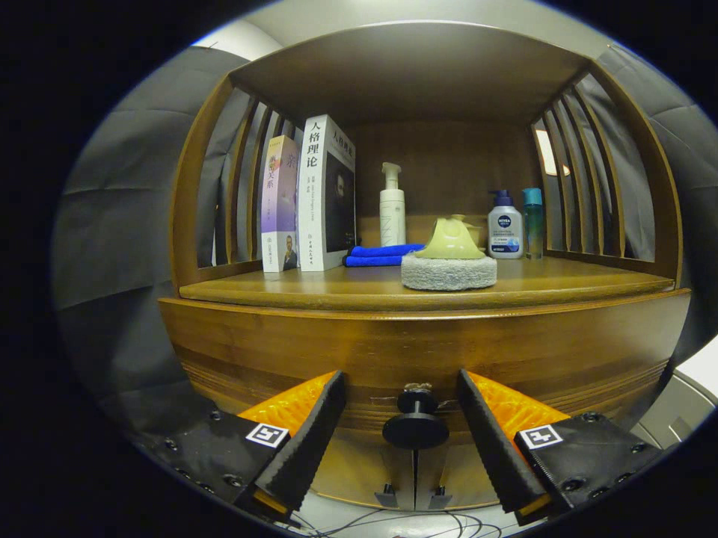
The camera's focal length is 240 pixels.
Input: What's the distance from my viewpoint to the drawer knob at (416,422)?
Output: 3.8 in
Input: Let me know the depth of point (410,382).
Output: 5.3 in
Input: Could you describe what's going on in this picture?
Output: A gripper with two dark-edged, orange-backed fingers is reaching toward a dark round knob on a wooden cabinet. Above the knob, an open shelf holds two books, a folded blue cloth, several bottles and a pale green object resting on a fuzzy grey pad. Dark grey fabric hangs around the cabinet, and some cables lie on the floor below.
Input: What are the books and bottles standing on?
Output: They're standing on the open shelf of a wooden cabinet.
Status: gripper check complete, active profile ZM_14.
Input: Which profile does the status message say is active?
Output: ZM_14
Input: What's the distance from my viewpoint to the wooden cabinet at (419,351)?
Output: 5.2 in
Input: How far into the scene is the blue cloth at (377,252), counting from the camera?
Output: 13.6 in
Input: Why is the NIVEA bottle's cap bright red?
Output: It isn't red; the NIVEA bottle has a dark blue top.
